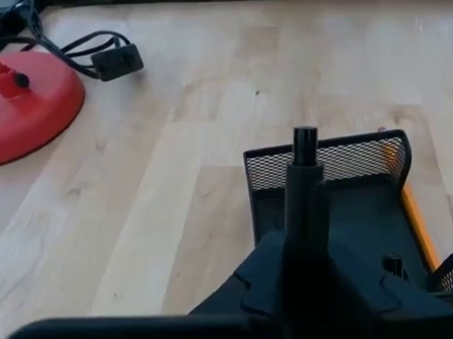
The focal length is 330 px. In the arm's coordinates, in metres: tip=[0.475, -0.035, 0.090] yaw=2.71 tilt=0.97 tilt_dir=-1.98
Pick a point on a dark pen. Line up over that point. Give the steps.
Dark pen: at (301, 192)
Going straight down, the gripper lands at: (296, 242)
Gap right in the picture ~ 0.000 m
Gap up in the picture ~ -0.002 m
Picture right, in the arm's axes = (cos(yaw), sin(yaw)) = (cos(2.71), sin(2.71)) = (-0.908, 0.418)
Picture up, in the arm's axes = (-sin(yaw), cos(yaw)) = (-0.418, -0.908)
Move = gap right * picture right + gap up * picture up = 0.000 * (-0.908, 0.418) + (-0.002) * (-0.418, -0.908) = (0.001, 0.002) m
Target = tip + move = (0.475, -0.035) + (0.001, 0.002) = (0.476, -0.033) m
Distance to move = sqrt(0.001**2 + 0.002**2) = 0.002 m
Lined up already (within 0.02 m)? 0.002 < 0.02, so yes
